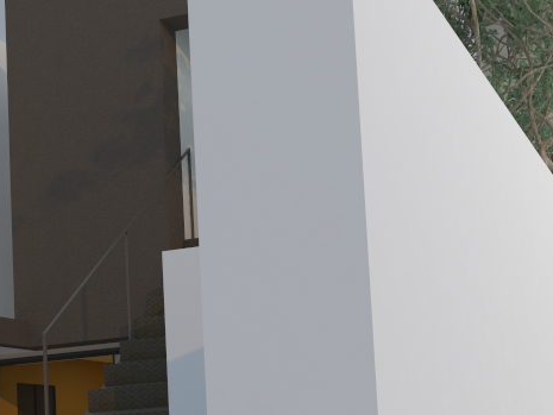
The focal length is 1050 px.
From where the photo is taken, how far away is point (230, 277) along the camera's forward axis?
113 inches

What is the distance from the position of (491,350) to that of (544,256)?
5.17ft

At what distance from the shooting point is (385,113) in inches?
120

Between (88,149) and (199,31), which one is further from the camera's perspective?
(88,149)

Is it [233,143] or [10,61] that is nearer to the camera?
[233,143]

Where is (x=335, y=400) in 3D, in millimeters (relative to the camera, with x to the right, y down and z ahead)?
(150, 494, 2681)

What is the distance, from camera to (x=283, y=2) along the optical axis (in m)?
2.97

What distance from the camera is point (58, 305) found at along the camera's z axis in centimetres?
1054

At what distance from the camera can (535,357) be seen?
15.9 ft

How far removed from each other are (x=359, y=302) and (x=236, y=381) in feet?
1.32

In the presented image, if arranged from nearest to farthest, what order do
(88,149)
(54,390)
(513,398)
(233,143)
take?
(233,143) < (513,398) < (88,149) < (54,390)

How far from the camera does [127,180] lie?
10489 mm

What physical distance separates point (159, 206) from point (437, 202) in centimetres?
702

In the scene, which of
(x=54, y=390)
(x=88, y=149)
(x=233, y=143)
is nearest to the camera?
(x=233, y=143)

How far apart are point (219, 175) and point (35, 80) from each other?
8.58 metres

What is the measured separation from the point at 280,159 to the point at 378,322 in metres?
0.52

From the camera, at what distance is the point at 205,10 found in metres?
3.07

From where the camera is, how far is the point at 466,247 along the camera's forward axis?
377cm

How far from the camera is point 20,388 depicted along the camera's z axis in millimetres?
12202

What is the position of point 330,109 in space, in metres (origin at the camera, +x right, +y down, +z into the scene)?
(0.14, -0.26, 2.85)

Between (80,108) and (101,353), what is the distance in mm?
2477

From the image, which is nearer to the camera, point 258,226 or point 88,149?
point 258,226

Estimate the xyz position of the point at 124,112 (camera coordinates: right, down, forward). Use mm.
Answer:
(-1449, -891, 10654)
